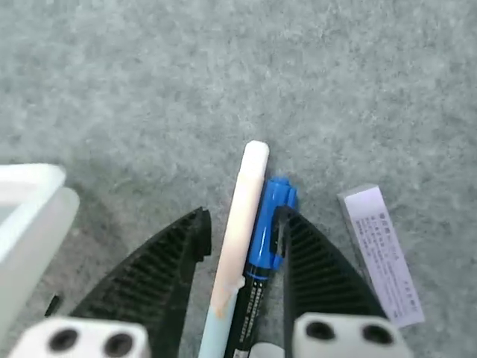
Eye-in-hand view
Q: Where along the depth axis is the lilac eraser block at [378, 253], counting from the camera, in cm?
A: Its depth is about 14.1 cm.
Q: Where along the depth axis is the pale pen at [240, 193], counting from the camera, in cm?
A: Its depth is about 14.8 cm.
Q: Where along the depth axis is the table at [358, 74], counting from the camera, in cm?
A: Its depth is about 15.0 cm.
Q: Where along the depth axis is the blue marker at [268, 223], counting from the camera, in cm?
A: Its depth is about 14.6 cm.
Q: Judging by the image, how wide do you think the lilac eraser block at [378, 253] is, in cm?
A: It measures about 1.6 cm.
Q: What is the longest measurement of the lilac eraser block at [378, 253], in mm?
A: Looks like 62 mm.
